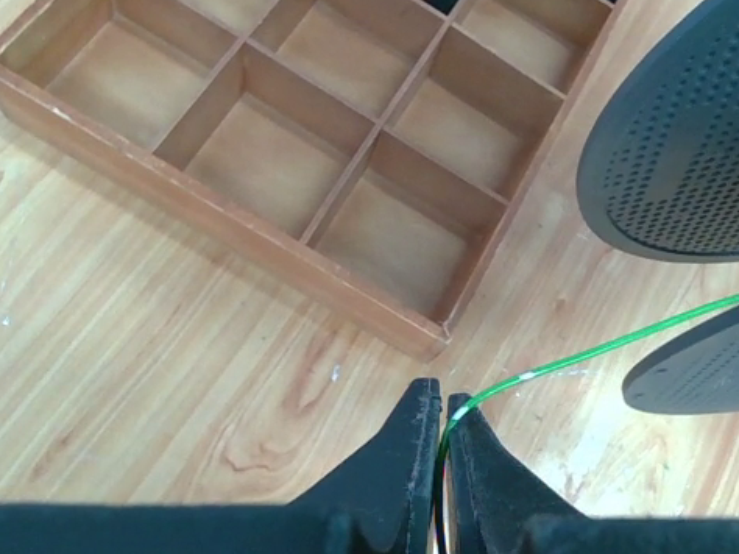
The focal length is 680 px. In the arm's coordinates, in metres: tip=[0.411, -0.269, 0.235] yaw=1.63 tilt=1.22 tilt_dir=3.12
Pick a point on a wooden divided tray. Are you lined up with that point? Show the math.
Wooden divided tray: at (286, 141)
Where the gripper would land, going straight down: (348, 486)
Gap right in the image ≈ -0.052 m
Gap up in the image ≈ 0.192 m
Image right, in the arm's axes = (cos(yaw), sin(yaw)) = (cos(1.63), sin(1.63)) = (-0.059, 0.998)
Image up, in the arm's axes = (-sin(yaw), cos(yaw)) = (-0.998, -0.059)
Move = gap right × image right + gap up × image up = -0.052 × (-0.059, 0.998) + 0.192 × (-0.998, -0.059) = (-0.189, -0.063) m
New position = tip + move = (0.411, -0.269) + (-0.189, -0.063) = (0.222, -0.332) m
Length of the move = √((-0.189)² + (-0.063)²) = 0.199 m
Lined up (within 0.02 m)? 0.199 ≥ 0.02, so no
